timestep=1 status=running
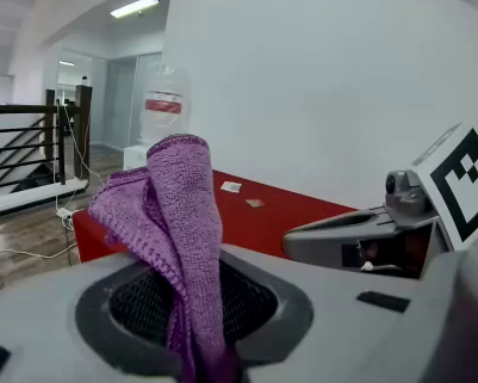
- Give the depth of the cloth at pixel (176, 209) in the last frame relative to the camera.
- about 7.5 centimeters
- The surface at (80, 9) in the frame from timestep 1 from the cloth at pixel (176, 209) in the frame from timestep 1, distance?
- about 271.9 centimeters
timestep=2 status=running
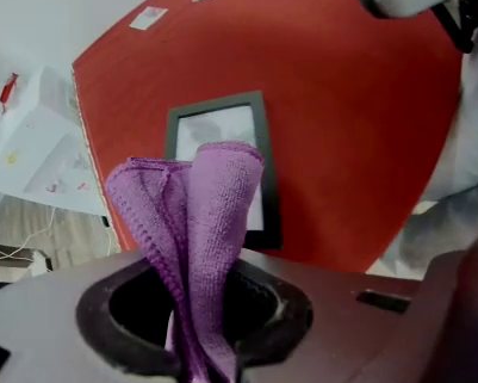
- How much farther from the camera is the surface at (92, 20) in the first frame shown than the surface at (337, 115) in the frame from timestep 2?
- 87.4 centimeters
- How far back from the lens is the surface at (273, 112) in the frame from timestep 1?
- about 91.3 centimeters
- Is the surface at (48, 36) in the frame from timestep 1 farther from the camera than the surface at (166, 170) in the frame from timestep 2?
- yep
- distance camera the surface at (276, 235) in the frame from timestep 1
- about 59.4 centimeters
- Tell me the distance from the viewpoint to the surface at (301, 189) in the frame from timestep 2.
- about 16.3 centimeters
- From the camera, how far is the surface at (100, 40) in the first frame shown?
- about 236.0 centimeters
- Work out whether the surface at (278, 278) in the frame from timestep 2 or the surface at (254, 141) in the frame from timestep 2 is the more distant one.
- the surface at (254, 141) in the frame from timestep 2
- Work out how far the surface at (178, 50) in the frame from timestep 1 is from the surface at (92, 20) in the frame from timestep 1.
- about 165.4 centimeters
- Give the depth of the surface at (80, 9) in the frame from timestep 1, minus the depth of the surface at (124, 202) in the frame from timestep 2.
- 76.6 centimeters
